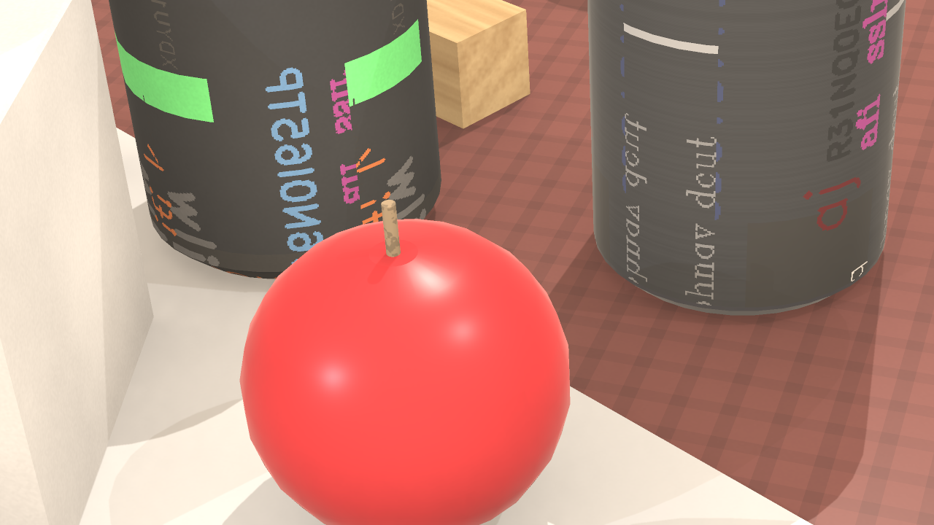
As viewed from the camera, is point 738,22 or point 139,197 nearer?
point 738,22

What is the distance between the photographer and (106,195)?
1.164 ft

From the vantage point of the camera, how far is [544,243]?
40.8 cm

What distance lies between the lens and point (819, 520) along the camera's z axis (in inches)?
12.76

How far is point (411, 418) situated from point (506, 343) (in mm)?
21

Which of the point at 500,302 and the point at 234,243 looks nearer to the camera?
the point at 500,302

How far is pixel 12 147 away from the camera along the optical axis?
0.984ft

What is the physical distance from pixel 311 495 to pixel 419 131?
0.384ft

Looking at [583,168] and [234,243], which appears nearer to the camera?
[234,243]

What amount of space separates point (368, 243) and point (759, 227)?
0.094m

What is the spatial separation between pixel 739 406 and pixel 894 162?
4.13 inches

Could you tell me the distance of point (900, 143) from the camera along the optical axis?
0.436m

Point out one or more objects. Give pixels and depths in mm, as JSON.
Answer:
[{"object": "block", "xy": [477, 57], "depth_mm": 449}]

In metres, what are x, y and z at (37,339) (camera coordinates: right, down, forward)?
(-0.077, 0.014, 0.312)

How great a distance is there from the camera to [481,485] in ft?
0.983

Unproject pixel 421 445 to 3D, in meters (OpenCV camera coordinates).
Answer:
(-0.008, 0.031, 0.292)

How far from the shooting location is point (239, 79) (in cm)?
36.5

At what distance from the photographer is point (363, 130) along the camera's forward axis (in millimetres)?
380
